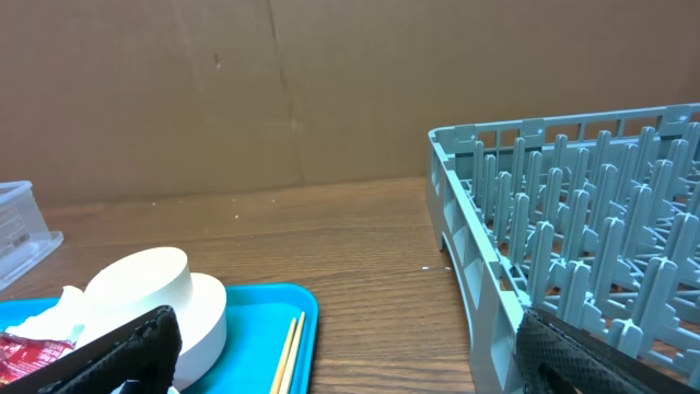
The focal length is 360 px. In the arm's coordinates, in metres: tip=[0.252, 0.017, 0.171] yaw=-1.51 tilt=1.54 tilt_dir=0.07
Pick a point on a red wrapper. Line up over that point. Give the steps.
Red wrapper: pixel (27, 355)
Where the gripper would land: below the picture
Error right in the picture: about -0.308 m
Error up in the picture: about 0.146 m
Picture right, in the arm's axes = (cos(yaw), sin(yaw)) = (cos(-1.51), sin(-1.51)) = (0.061, -0.998)
Picture up, in the arm's axes = (-sin(yaw), cos(yaw)) = (0.998, 0.061)
Move = error right * picture right + error up * picture up = -0.308 * (0.061, -0.998) + 0.146 * (0.998, 0.061) = (0.127, 0.316) m
New position = tip + move = (0.252, 0.017) + (0.127, 0.316) = (0.379, 0.333) m
Length of the move = sqrt(0.127^2 + 0.316^2) = 0.341 m
Lined up already (within 0.02 m)? 0.341 >= 0.02, so no
